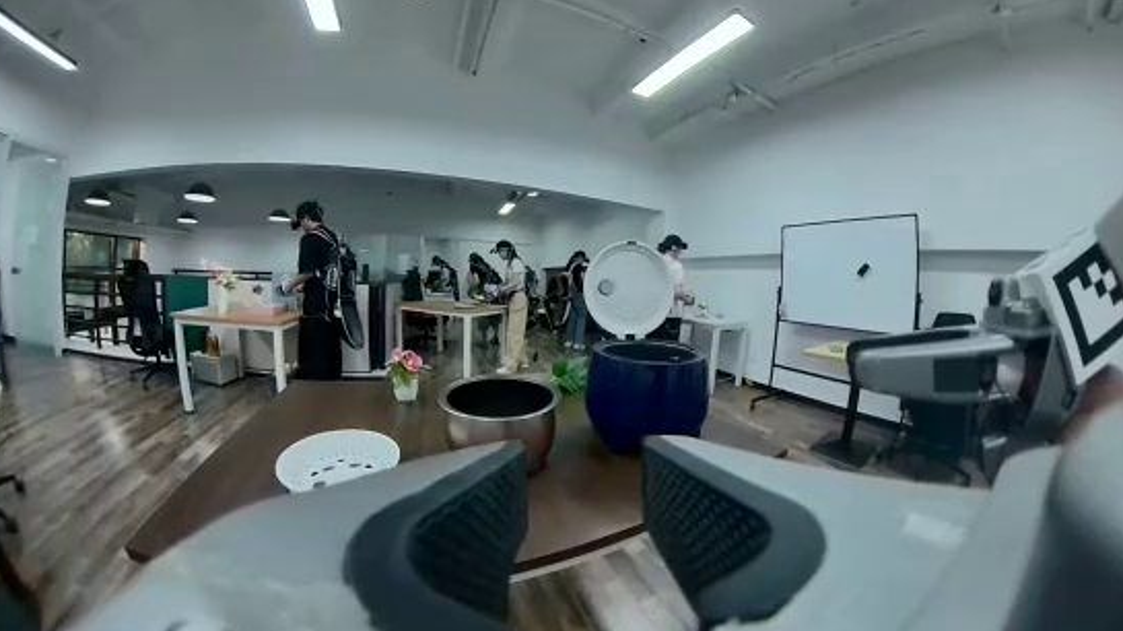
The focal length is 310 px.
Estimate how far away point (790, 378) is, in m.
2.575
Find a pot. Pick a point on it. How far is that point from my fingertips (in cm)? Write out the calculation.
Where the fingertips would meet: pixel (598, 429), depth ≈ 11.0 cm
Pot: pixel (645, 386), depth ≈ 59.3 cm
Ahead = object depth - fingertip depth = 59.3 - 11.0 = 48.3 cm
Right of the fingertips ≈ 12.7 cm
Down from the fingertips ≈ 14.6 cm
Distance = sqrt(ahead^2 + right^2 + down^2) = sqrt(48.3^2 + 12.7^2 + 14.6^2) = 52.0 cm
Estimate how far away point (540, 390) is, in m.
0.636
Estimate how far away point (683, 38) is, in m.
2.159
